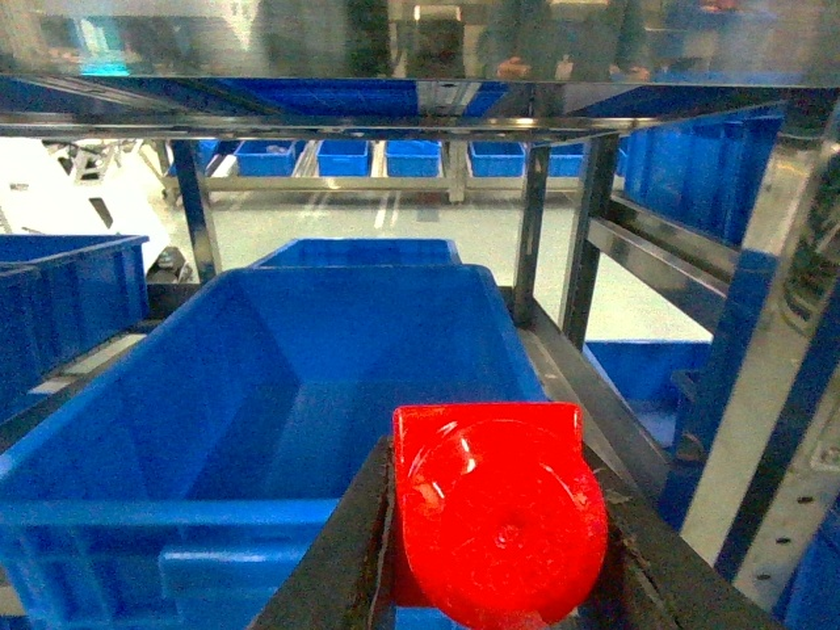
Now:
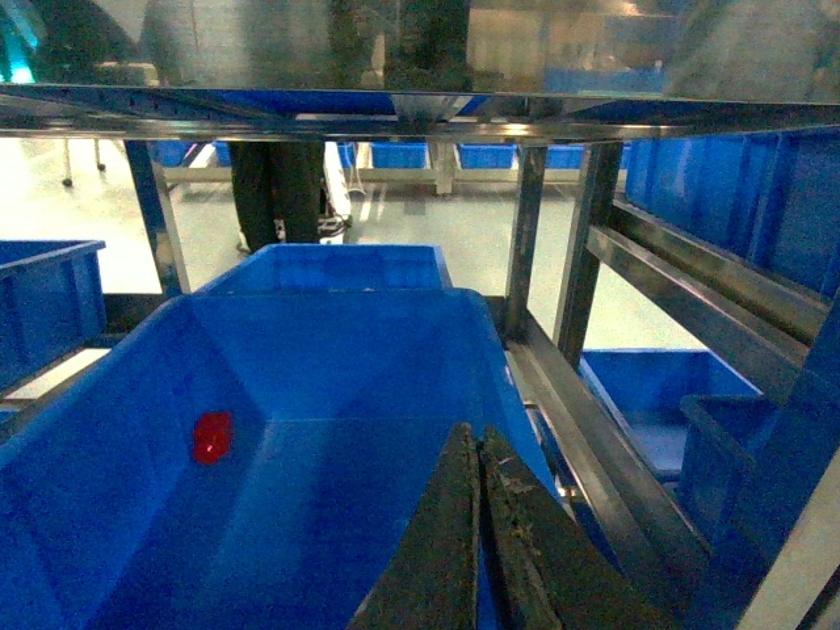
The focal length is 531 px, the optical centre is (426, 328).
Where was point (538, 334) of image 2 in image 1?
[544, 319]
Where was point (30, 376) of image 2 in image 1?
[85, 354]
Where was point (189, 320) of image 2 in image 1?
[238, 290]
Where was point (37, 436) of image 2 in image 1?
[137, 360]
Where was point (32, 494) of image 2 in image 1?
[135, 403]
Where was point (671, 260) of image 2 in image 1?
[661, 247]
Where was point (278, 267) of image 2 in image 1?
[305, 258]
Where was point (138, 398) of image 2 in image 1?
[201, 347]
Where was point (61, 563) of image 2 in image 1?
[152, 464]
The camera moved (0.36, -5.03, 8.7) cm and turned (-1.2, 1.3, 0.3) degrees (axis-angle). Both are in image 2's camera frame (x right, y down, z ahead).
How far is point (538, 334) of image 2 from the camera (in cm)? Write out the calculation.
Same point in image 1: (544, 319)
Lens distortion: small
With the camera's turn undone = (544, 319) rotated by (1.2, -1.3, -0.3) degrees = (531, 307)
Shift in y = 307 - 334 = -27 px
Pixels from centre = 307 - 328 = -21 px
Depth = (focal length × move down - pixels from centre × move ahead) / shift = (531 × (-5.03) - (-21) × 8.7) / (-27) = (-2670.93 - (-182.7)) / (-27) = -2488.23 / (-27) = 92.2 cm
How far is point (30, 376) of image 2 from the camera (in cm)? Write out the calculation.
Same point in image 1: (85, 354)
Lens distortion: small
With the camera's turn undone = (85, 354) rotated by (1.2, -1.3, -0.3) degrees = (68, 345)
Shift in x = 68 - 30 = 38 px
Pixels from centre = 68 - 426 = -358 px
Depth = (focal length × move right - pixels from centre × move ahead) / shift = (531 × 0.36 - (-358) × 8.7) / 38 = (191.16 - (-3114.6)) / 38 = 3305.76 / 38 = 87.0 cm
